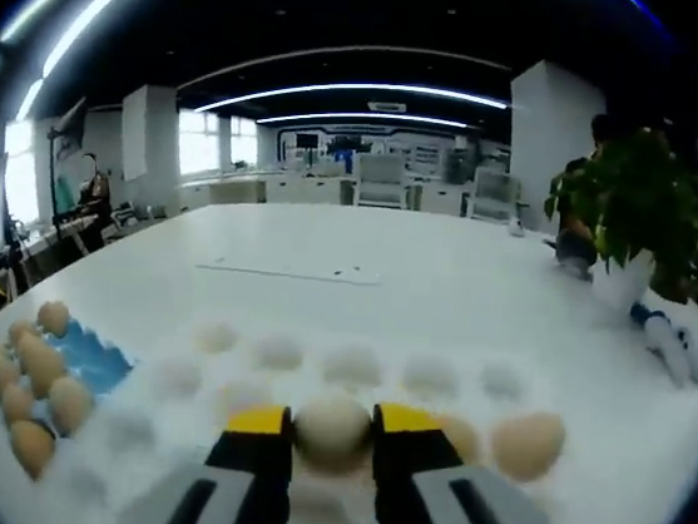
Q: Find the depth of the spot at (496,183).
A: Approximately 87.6 in.
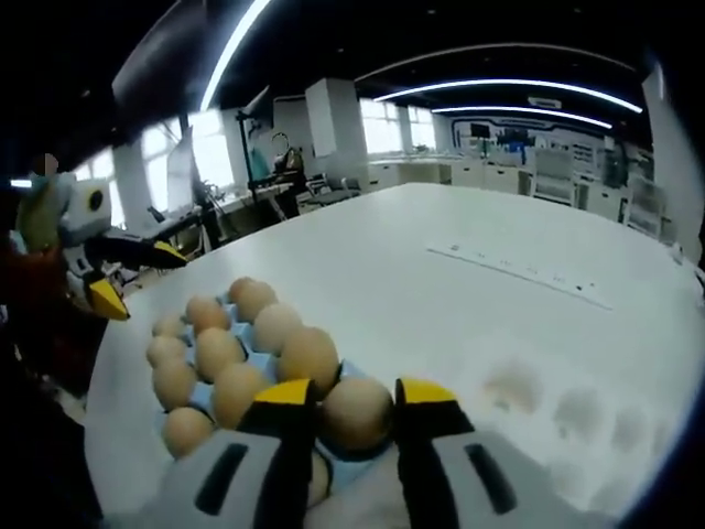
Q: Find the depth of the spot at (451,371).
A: Approximately 6.1 in.
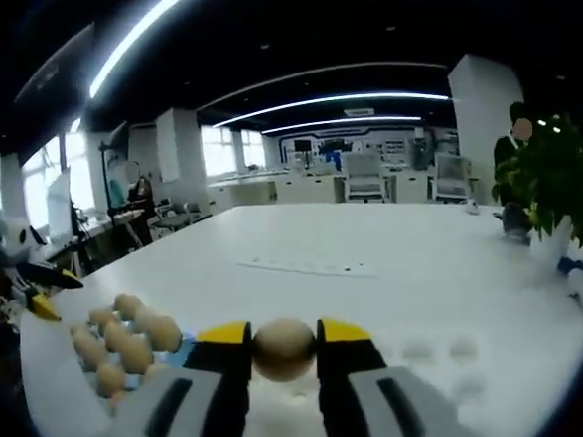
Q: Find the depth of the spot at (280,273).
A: Approximately 15.6 in.
